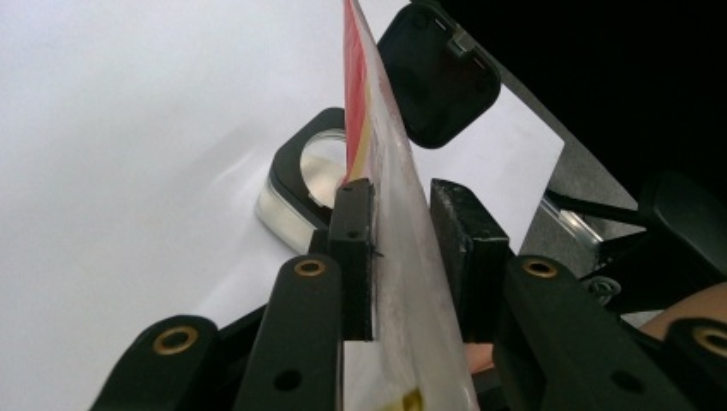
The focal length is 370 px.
the spot at pixel (131, 24)-the spot at pixel (134, 293) closer to camera: the spot at pixel (134, 293)
the spot at pixel (467, 290)-the spot at pixel (122, 93) closer to camera: the spot at pixel (467, 290)
the spot at pixel (254, 57)-the spot at pixel (352, 266) closer to camera: the spot at pixel (352, 266)
the spot at pixel (134, 226) depth estimate: 25 centimeters
